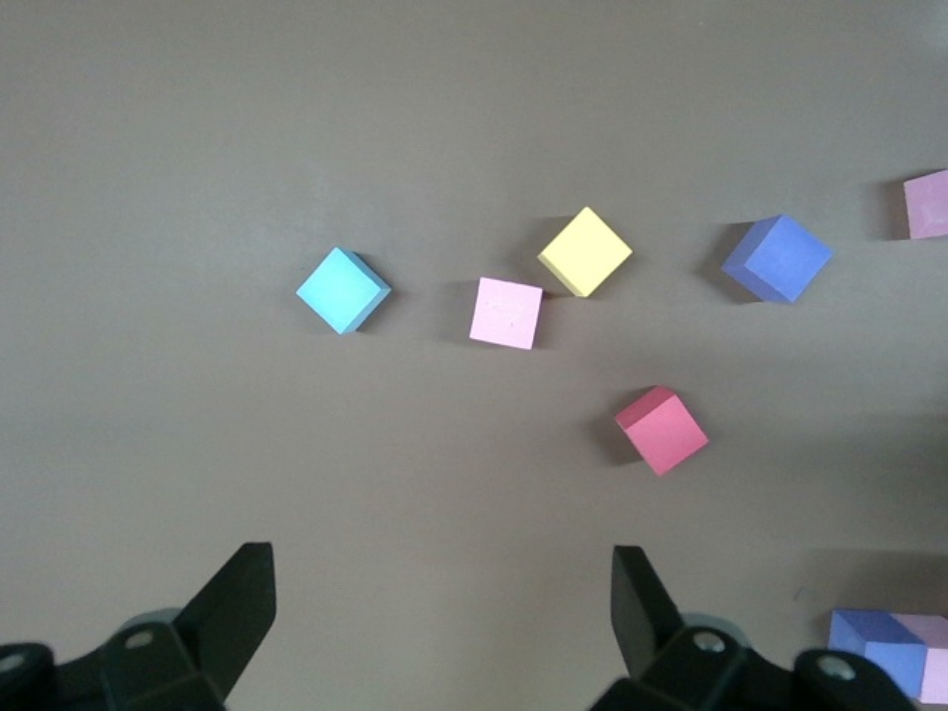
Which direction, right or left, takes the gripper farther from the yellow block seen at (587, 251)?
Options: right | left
left
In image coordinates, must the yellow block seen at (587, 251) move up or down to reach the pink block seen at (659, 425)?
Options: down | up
down
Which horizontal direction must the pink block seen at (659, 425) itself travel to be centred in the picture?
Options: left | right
left
